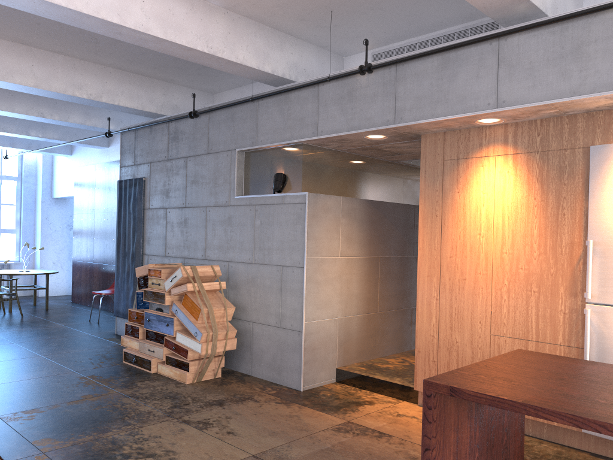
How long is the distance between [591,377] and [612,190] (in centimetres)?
187

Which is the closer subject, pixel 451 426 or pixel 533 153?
pixel 451 426

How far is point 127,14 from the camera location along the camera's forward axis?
4.66 meters

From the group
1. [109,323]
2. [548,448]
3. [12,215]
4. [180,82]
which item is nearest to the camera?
[548,448]

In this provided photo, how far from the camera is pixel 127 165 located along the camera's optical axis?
335 inches

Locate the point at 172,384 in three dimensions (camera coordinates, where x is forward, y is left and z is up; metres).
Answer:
(5.83, 1.72, -1.57)

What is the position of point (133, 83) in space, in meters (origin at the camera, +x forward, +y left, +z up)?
(7.68, 2.84, 2.29)

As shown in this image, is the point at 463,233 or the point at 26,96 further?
the point at 26,96

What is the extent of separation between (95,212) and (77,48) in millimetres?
5593

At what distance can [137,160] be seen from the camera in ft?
27.1

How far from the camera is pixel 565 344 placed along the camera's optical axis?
4.33 m

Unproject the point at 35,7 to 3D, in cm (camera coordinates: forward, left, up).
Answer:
(431, 239, 190)

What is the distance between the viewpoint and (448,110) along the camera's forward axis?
4542 mm

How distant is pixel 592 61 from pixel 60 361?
6.68 m

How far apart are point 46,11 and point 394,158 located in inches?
162

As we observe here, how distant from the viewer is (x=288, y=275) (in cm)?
588

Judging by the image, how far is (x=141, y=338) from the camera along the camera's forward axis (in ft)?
22.3

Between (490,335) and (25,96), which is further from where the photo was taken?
(25,96)

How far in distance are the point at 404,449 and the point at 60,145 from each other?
8.98 metres

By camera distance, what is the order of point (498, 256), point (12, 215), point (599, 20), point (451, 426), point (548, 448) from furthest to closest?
point (12, 215), point (498, 256), point (548, 448), point (599, 20), point (451, 426)

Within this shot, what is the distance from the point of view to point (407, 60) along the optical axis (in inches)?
186

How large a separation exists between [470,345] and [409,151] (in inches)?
98.2

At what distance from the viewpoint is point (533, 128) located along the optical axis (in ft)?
14.9
